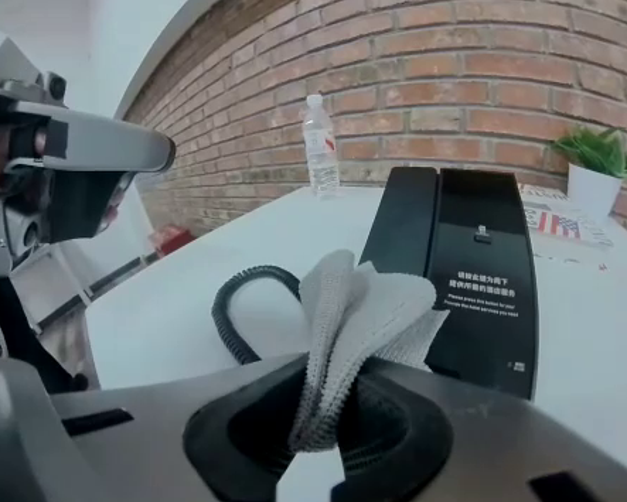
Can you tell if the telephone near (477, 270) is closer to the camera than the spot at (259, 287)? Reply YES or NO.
YES.
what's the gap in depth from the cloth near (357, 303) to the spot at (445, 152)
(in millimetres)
282
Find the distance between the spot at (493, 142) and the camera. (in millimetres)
325
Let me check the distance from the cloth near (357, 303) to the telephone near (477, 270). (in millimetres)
82
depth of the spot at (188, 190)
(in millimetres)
1138
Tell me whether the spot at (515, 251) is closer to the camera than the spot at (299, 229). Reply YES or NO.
YES.
